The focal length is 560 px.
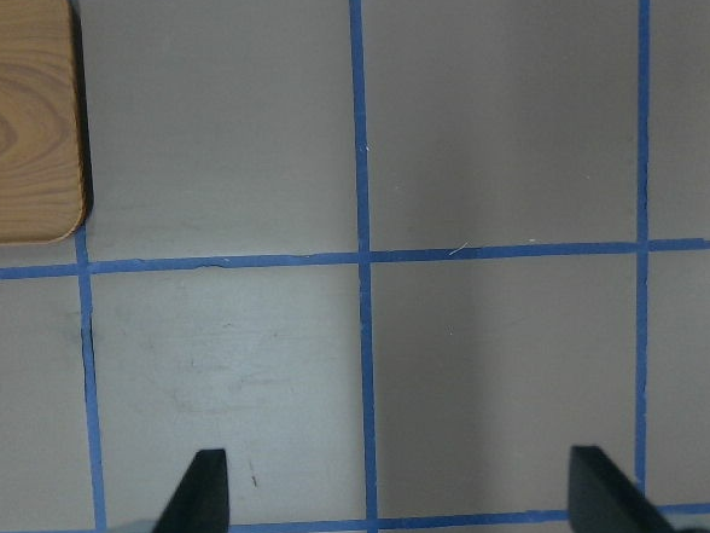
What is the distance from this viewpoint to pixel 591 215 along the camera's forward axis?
0.480 meters

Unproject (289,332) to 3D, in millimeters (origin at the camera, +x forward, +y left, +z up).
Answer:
(485, 57, -58)

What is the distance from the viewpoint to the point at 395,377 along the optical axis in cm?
49.0

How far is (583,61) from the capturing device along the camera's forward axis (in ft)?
1.535

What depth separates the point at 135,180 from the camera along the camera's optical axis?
471 millimetres

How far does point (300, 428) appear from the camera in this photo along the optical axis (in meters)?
0.493

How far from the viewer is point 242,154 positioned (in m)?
0.471

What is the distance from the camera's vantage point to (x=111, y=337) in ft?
1.584

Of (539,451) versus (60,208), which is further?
(539,451)

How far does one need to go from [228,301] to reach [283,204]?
96 millimetres

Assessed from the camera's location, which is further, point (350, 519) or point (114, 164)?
point (350, 519)

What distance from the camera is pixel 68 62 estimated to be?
1.502 feet

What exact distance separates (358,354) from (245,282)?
0.116m

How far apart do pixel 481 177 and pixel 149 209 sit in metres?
0.284

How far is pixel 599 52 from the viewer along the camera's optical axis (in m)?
0.468

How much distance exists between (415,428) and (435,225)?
0.179 m

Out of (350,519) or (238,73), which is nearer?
(238,73)

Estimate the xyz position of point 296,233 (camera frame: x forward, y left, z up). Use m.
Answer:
(0.477, 0.050, 0.028)

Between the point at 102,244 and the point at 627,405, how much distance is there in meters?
0.478

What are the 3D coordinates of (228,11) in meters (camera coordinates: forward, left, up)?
(0.460, 0.105, 0.212)

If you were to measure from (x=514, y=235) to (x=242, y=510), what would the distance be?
13.41 inches
